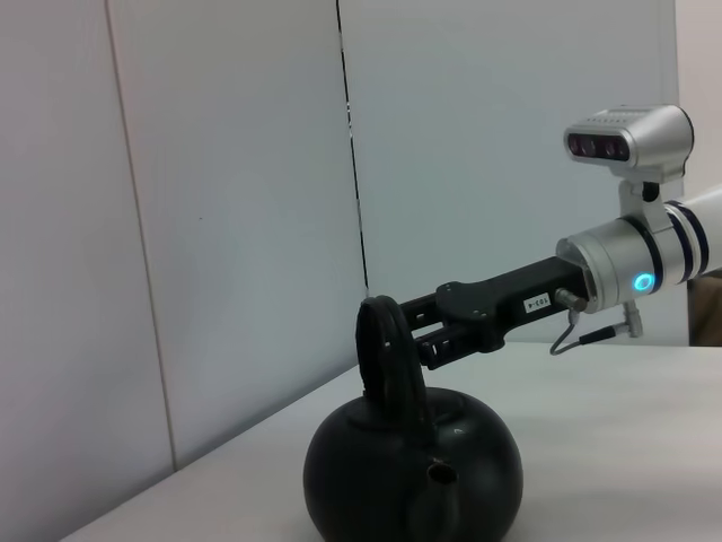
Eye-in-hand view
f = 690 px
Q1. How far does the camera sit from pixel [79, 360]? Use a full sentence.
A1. Seen from the camera, pixel [79, 360] lies at a depth of 53 cm.

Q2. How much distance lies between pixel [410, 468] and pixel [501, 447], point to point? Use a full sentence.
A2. The segment joining pixel [410, 468] and pixel [501, 447] has a length of 6 cm.

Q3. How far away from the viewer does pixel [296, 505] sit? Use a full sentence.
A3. By my estimate, pixel [296, 505] is 50 cm from the camera.

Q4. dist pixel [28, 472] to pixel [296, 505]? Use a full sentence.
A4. The actual distance between pixel [28, 472] and pixel [296, 505] is close to 19 cm.

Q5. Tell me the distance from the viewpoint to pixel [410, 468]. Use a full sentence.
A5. The depth of pixel [410, 468] is 37 cm.

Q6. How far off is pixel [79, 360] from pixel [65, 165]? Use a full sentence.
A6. Going straight from pixel [65, 165] to pixel [79, 360] covers 15 cm.

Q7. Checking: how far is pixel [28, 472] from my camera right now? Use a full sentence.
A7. From the lens, pixel [28, 472] is about 50 cm away.

